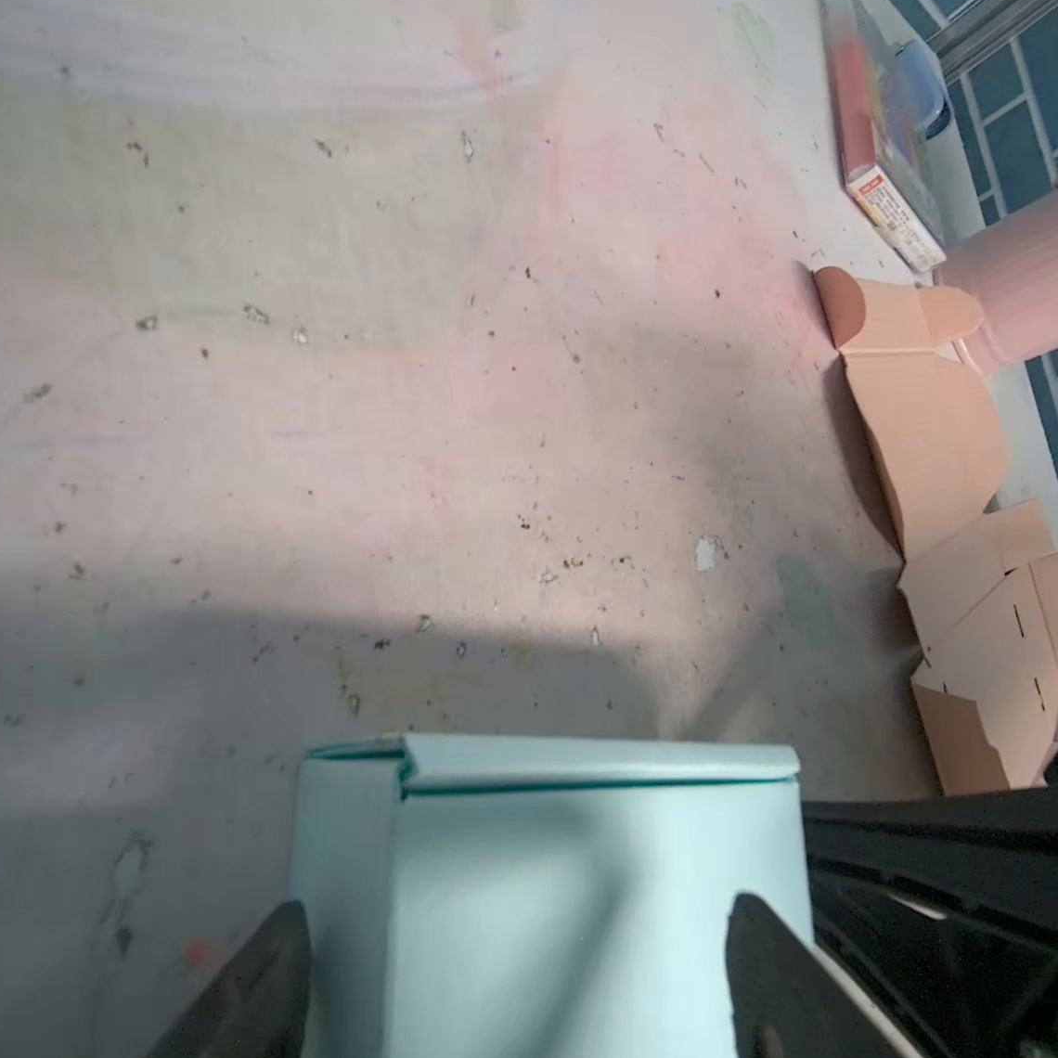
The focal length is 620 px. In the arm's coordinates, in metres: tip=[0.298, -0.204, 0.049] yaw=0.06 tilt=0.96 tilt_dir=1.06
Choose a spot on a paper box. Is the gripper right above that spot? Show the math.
Paper box: at (516, 878)
Going straight down, the gripper lands at: (509, 927)
Gap right in the image ~ 0.000 m
Gap up in the image ~ 0.007 m
Image right, in the arm's axes = (cos(yaw), sin(yaw)) = (cos(0.06), sin(0.06)) = (0.998, 0.060)
Image up, in the arm's axes = (-sin(yaw), cos(yaw)) = (-0.060, 0.998)
Move = gap right * image right + gap up * image up = 0.000 * (0.998, 0.060) + 0.007 * (-0.060, 0.998) = (0.000, 0.007) m
Target = tip + move = (0.298, -0.204) + (0.000, 0.007) = (0.298, -0.197) m
Length of the move = sqrt(0.000**2 + 0.007**2) = 0.007 m
Lined up (within 0.02 m)? 0.007 < 0.02, so yes
